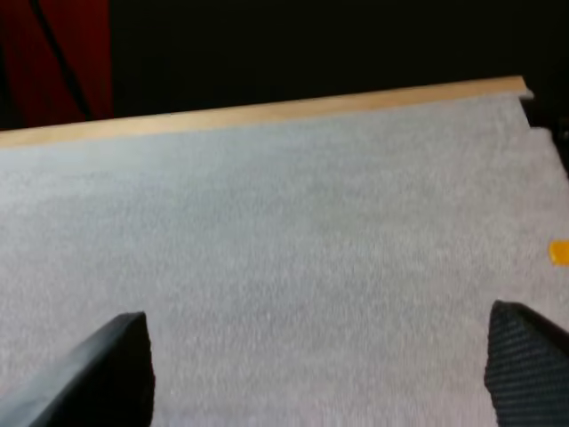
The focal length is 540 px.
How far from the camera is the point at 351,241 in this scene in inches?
20.42

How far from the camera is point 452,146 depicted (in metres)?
0.626

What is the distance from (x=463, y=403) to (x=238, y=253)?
0.261 meters

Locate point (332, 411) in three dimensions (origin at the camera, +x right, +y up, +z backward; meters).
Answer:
(0.030, -0.137, -0.393)

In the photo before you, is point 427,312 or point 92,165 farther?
point 92,165

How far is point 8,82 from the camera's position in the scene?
1.216 metres

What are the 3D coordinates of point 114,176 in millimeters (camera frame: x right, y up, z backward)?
(-234, 60, -722)

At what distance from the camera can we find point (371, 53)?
3.004 ft

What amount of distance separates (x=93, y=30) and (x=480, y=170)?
95.8 centimetres

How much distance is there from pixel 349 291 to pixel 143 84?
2.851 ft

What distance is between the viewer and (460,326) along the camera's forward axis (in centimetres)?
42.5

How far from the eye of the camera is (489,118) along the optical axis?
0.654m

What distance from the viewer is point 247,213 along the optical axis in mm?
603

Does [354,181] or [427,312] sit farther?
[354,181]

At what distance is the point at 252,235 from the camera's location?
22.30 inches

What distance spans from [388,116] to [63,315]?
0.443m

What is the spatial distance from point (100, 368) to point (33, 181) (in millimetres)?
748

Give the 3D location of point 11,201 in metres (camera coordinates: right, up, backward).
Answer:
(-0.370, 0.027, -0.722)

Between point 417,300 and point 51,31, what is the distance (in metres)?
1.047

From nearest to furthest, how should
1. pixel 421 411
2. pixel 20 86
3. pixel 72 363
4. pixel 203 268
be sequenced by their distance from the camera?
pixel 72 363, pixel 421 411, pixel 203 268, pixel 20 86

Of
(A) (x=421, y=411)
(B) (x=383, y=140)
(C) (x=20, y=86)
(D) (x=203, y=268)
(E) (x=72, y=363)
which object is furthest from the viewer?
(C) (x=20, y=86)

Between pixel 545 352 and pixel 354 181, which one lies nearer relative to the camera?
pixel 545 352

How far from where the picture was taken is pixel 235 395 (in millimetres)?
419
